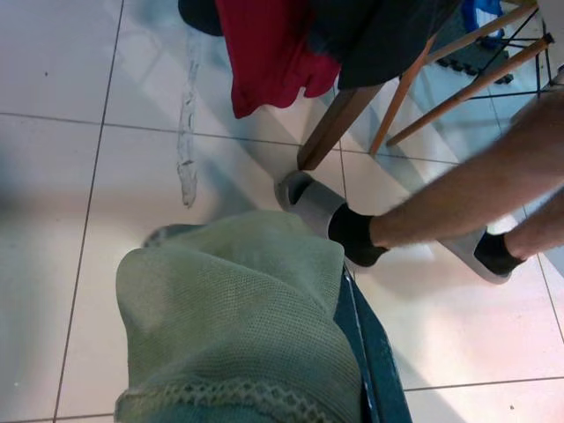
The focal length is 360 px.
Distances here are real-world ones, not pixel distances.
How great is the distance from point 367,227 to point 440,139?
481mm

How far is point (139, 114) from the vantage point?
31.66 inches

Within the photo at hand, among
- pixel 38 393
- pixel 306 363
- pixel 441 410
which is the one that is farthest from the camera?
pixel 441 410

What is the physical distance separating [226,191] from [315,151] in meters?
0.214

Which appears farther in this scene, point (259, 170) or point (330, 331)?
point (259, 170)

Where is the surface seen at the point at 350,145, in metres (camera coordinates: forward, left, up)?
(0.928, -0.168, 0.163)

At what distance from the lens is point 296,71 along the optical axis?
16.96 inches

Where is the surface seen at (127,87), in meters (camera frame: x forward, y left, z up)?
(0.819, 0.361, 0.277)

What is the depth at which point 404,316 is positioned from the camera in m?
0.809

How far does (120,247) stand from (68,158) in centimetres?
21.8

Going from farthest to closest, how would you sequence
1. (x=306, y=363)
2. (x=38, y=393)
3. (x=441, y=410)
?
(x=441, y=410), (x=38, y=393), (x=306, y=363)

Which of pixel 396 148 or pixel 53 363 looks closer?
pixel 53 363

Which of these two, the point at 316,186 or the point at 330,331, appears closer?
the point at 330,331

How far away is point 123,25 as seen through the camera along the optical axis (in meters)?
0.875

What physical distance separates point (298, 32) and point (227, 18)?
0.234 feet

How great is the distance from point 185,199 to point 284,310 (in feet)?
2.396

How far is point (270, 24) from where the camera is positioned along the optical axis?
0.349 m

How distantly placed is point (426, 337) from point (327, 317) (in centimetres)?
84.6

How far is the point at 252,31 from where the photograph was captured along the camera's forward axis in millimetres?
357

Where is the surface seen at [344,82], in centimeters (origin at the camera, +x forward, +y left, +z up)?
(35.5, -5.8, 12.5)

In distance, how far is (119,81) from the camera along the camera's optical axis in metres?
0.819

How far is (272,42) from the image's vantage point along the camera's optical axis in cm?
37.5

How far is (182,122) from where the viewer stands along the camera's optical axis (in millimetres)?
825
